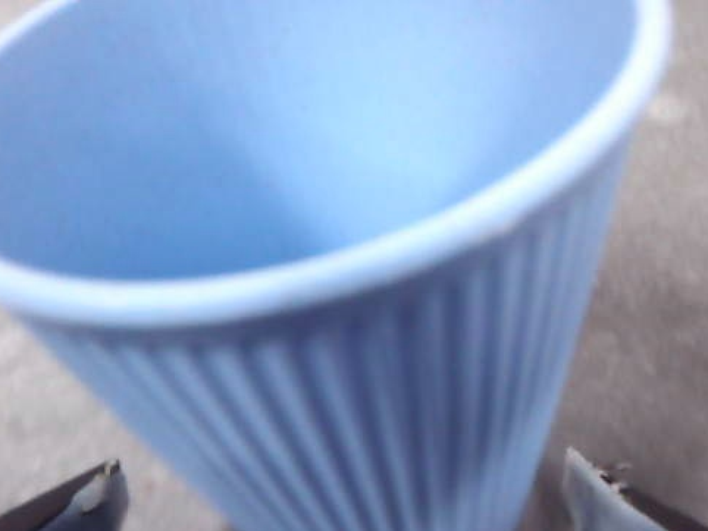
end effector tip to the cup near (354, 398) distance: 7.3 centimetres.
